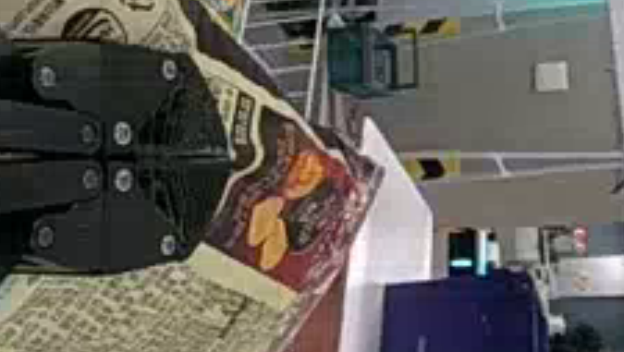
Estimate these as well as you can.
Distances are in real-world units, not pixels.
How distant is point (567, 131) from point (428, 137)?
Answer:
0.54 m
Quick one: point (453, 84) or point (417, 331), which is farther out from the camera?
Answer:
Point (453, 84)
I'm wondering how far point (600, 29) is from point (456, 303).
Answer:
1.50 m
